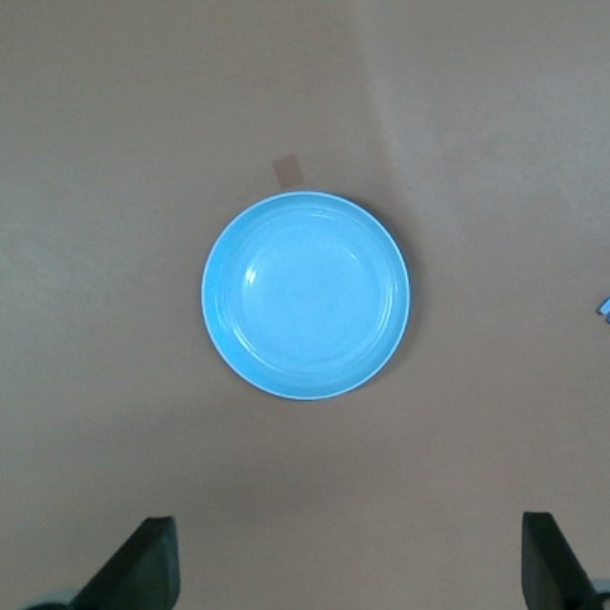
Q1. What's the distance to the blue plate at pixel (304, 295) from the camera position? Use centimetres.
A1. 57.1

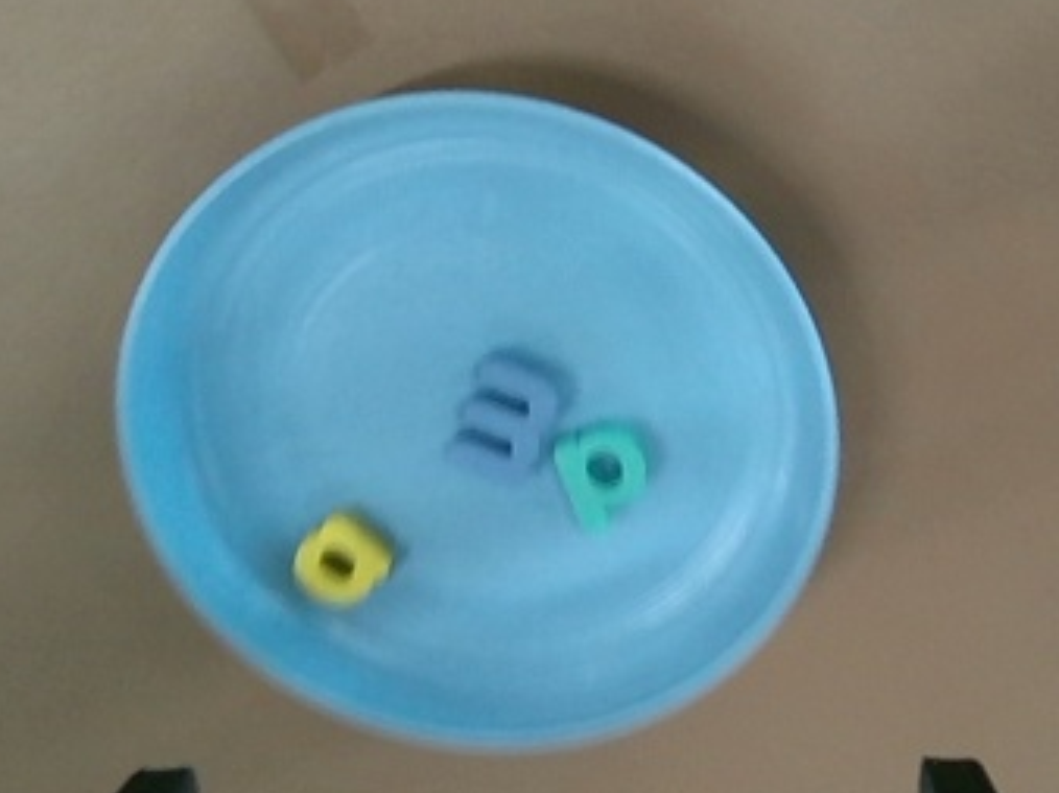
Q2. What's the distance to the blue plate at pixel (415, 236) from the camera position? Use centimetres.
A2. 33.2

